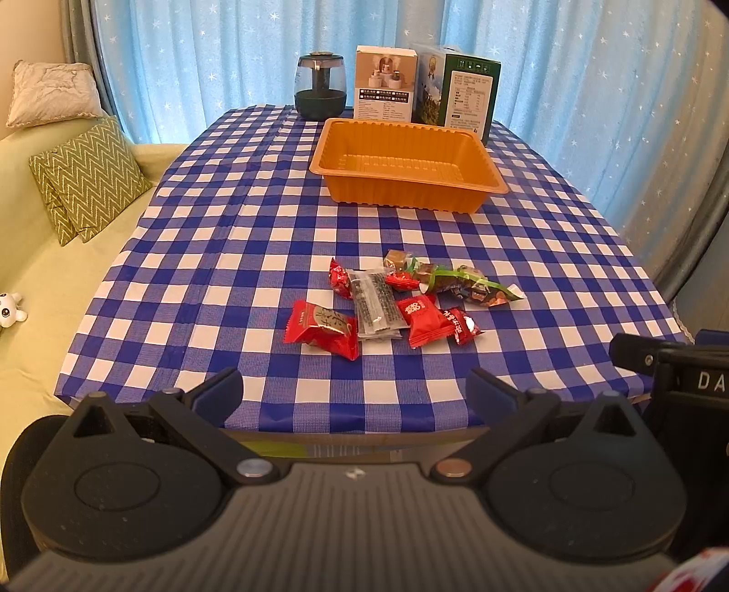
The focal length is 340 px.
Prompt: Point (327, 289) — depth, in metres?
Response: approximately 0.368m

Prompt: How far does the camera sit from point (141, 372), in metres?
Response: approximately 0.276m

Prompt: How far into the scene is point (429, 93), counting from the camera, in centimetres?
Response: approximately 65.7cm

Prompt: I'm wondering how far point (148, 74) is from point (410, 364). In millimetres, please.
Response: approximately 1461mm

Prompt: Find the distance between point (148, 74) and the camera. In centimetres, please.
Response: approximately 98.4cm

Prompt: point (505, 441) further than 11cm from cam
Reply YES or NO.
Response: NO

